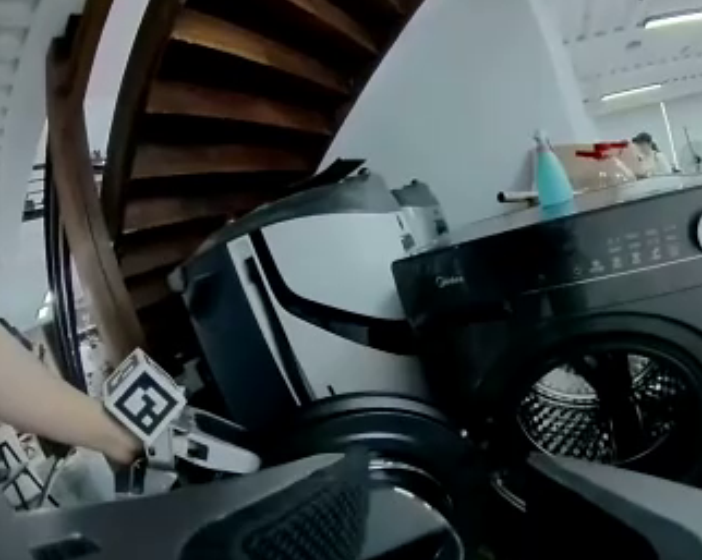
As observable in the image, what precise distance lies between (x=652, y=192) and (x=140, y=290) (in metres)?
2.146

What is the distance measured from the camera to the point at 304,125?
1.816 meters

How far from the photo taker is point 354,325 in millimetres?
790

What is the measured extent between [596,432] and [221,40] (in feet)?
5.983

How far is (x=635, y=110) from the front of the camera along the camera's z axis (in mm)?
4006

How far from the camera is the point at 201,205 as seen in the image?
1.768 meters

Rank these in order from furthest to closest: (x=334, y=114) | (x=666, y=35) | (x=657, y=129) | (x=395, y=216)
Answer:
(x=657, y=129) > (x=666, y=35) > (x=334, y=114) > (x=395, y=216)

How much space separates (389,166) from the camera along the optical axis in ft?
6.251

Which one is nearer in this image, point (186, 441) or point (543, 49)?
point (186, 441)

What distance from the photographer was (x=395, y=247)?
2.895ft

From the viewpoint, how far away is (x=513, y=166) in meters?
1.613

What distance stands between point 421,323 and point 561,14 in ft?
12.499

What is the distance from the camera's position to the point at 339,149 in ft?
6.616

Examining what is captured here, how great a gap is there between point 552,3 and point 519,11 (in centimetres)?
163.0

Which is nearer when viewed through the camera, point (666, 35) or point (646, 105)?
point (666, 35)

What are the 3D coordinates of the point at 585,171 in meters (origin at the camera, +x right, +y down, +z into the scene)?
(0.805, -0.405, 0.938)

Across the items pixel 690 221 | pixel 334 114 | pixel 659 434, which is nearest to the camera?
pixel 690 221

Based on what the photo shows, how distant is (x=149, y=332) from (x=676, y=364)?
2257mm

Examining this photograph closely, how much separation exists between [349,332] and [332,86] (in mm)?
1520

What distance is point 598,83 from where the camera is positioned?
380.2 centimetres

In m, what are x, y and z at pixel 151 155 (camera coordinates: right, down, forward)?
(-0.872, -0.523, 1.346)

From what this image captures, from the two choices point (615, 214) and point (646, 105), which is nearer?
point (615, 214)

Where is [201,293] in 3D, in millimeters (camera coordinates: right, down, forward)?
(-426, 35, 942)
